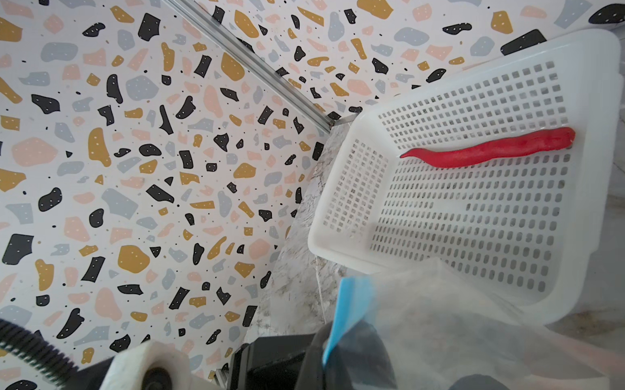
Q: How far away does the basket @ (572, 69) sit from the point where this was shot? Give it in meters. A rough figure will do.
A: Around 0.26 meters.
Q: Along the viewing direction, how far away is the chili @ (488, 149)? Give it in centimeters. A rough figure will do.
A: Somewhere near 36 centimeters.
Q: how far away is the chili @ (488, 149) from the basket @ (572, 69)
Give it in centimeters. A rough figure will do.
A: That's roughly 12 centimeters.
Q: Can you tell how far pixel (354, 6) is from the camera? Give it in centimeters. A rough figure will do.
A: The camera is 49 centimeters from pixel (354, 6).
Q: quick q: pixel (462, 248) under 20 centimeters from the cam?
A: No
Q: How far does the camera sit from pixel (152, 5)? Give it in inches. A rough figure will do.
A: 25 inches.
